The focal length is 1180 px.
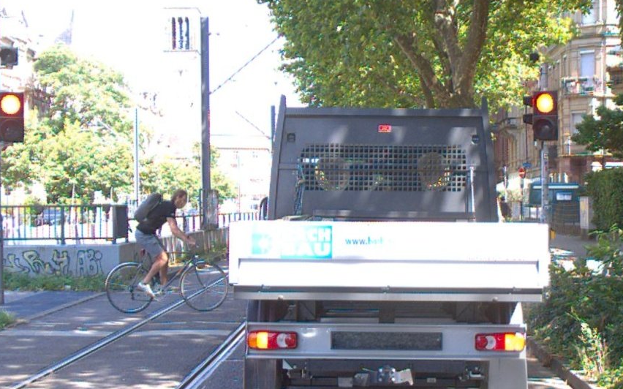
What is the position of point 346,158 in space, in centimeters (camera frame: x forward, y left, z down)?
(1016, -31, -30)

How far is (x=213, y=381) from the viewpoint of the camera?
1025 centimetres

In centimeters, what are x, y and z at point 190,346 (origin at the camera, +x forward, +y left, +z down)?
(1287, 131, 158)

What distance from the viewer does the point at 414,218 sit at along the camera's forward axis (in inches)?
374

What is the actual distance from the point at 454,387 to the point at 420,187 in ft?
5.35

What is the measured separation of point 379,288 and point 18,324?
8.88 metres

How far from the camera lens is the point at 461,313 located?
8414 mm

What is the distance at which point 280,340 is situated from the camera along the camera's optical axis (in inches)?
318

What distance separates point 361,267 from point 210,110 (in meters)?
29.7

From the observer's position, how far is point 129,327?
15210 millimetres

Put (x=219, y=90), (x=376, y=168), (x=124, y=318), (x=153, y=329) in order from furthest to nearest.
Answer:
(x=219, y=90) → (x=124, y=318) → (x=153, y=329) → (x=376, y=168)

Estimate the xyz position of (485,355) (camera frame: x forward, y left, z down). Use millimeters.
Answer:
(7991, -1193, 1050)

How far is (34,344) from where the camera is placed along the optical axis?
1339cm

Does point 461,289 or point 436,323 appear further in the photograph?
point 436,323

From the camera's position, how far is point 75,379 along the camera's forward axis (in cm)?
1063

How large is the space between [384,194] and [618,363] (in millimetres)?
2570

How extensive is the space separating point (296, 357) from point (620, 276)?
17.7ft

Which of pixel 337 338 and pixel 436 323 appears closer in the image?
pixel 337 338

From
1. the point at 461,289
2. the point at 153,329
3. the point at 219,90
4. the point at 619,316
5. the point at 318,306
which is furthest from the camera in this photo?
the point at 219,90

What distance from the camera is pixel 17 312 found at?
17.0 meters

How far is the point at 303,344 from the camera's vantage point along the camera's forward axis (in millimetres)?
8070

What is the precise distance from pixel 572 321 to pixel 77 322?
6795mm

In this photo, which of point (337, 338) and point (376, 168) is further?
point (376, 168)
